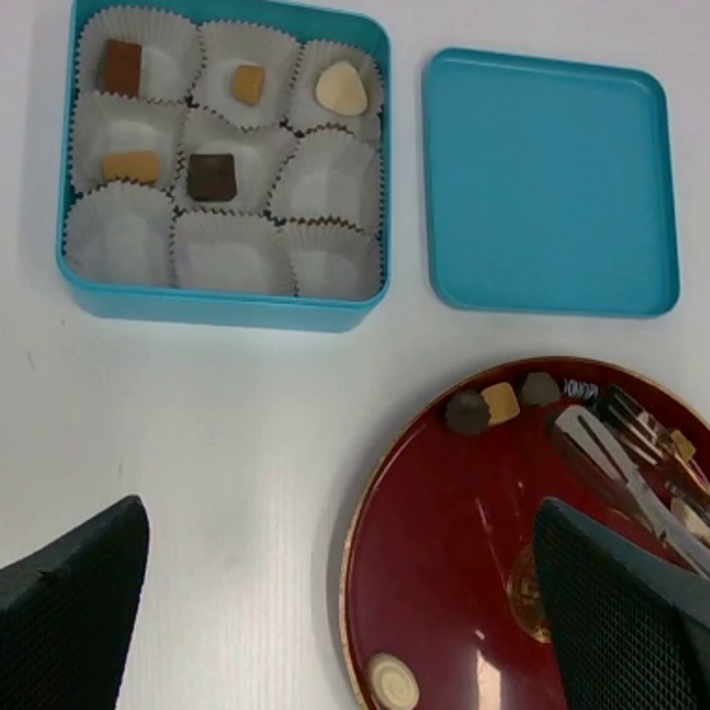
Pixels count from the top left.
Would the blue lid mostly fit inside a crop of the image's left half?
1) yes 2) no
2
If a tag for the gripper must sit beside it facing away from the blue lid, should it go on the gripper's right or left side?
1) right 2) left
2
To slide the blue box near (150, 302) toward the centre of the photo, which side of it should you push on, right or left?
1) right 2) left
2
